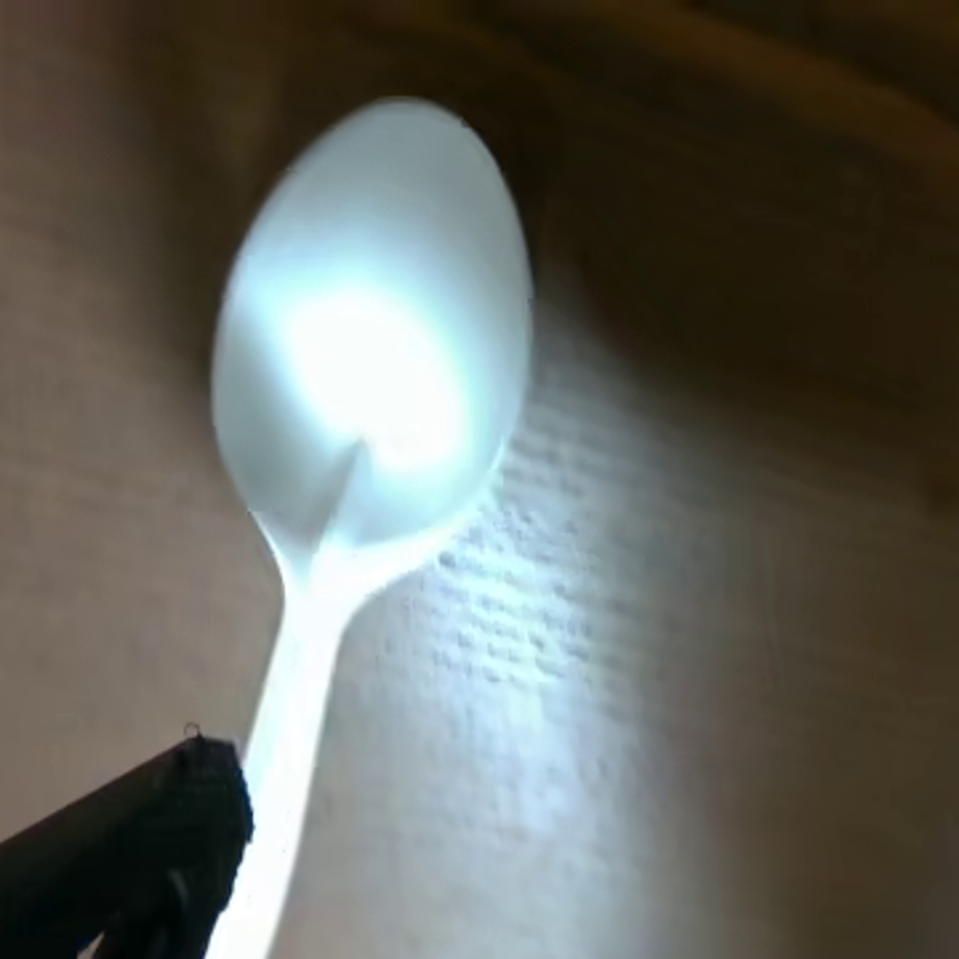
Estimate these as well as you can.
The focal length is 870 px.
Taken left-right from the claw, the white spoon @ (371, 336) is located 1.0 in to the left.
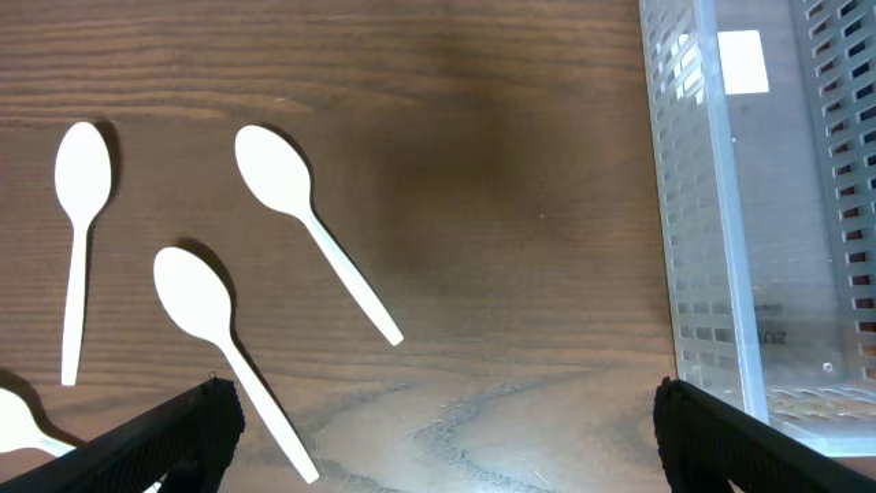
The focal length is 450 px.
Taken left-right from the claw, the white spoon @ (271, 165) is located 4.4 in to the left.
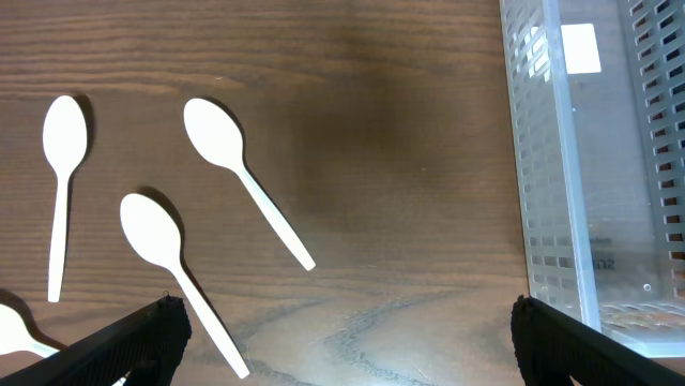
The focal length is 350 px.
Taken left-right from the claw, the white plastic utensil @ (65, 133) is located 9.4 in to the left.
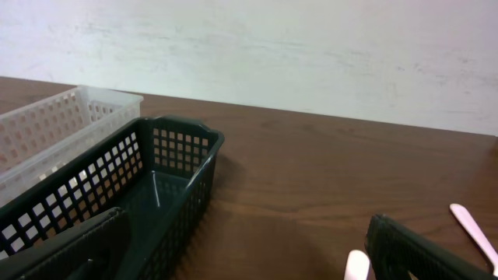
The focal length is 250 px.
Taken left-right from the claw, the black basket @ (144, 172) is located 5.9 in to the left.
